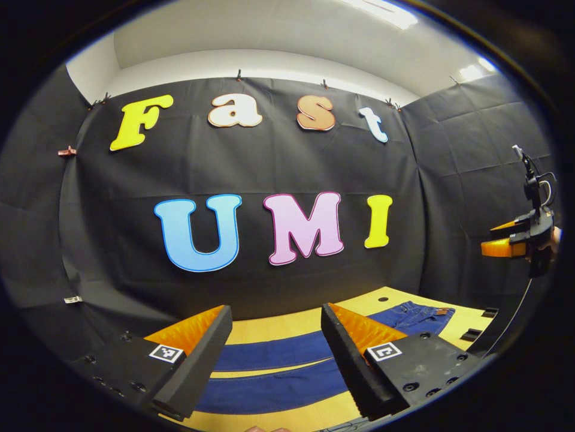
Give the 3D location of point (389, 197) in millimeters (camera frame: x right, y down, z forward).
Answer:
(529, -109, 887)

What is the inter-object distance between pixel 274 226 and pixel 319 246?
20.9 centimetres

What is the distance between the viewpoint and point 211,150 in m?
0.645

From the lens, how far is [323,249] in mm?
755

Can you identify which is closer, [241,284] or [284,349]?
[284,349]

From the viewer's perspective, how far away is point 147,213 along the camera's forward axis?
1.875ft

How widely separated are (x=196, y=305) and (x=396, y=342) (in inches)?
31.20

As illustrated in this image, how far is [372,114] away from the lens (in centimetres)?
88.0

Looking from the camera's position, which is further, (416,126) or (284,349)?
(416,126)

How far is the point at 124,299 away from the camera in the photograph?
0.514m

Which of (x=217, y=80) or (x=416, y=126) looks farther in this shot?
(x=416, y=126)

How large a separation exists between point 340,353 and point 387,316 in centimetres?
73.9

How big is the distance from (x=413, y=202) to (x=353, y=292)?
661mm

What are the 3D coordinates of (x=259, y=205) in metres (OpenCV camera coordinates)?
(-0.101, -0.043, 0.687)

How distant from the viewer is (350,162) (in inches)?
32.15

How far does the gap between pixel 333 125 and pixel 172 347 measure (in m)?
0.969

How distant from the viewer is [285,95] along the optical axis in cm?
73.5

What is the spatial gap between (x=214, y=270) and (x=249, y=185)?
0.384 m

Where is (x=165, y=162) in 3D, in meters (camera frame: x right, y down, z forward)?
(-0.456, -0.235, 0.592)

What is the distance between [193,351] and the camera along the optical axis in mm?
65

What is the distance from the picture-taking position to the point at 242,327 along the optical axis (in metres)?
0.680
